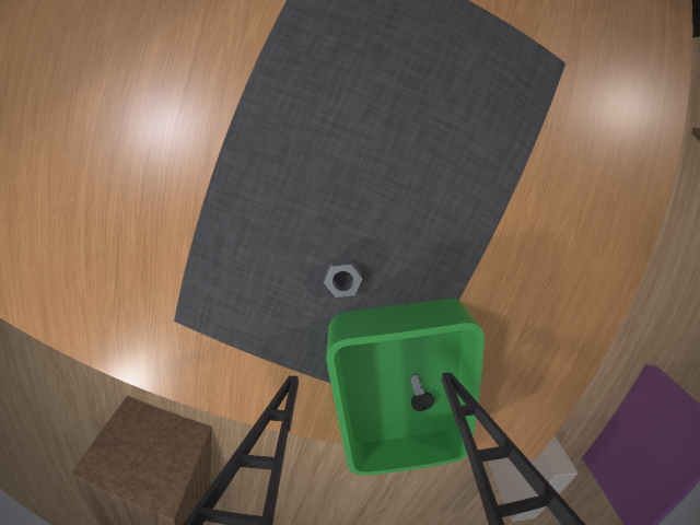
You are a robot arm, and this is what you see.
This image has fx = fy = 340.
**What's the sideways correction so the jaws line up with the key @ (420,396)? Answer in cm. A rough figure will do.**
right by 6 cm

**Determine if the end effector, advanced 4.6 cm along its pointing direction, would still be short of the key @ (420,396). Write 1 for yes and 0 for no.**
1

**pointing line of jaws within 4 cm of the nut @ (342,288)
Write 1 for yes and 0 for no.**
1

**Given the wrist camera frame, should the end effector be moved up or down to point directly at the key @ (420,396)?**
down

